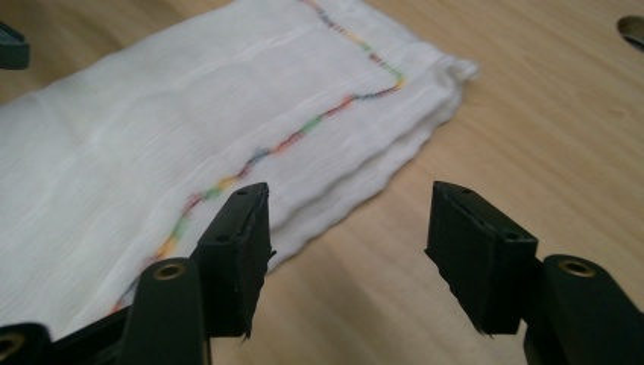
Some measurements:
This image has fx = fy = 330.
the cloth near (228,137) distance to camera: 15.2 cm.
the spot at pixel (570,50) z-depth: 22.5 cm.
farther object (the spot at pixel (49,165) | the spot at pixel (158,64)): The spot at pixel (158,64).
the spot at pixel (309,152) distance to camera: 15.6 cm.
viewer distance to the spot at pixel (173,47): 17.3 cm.
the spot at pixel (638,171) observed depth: 17.8 cm.
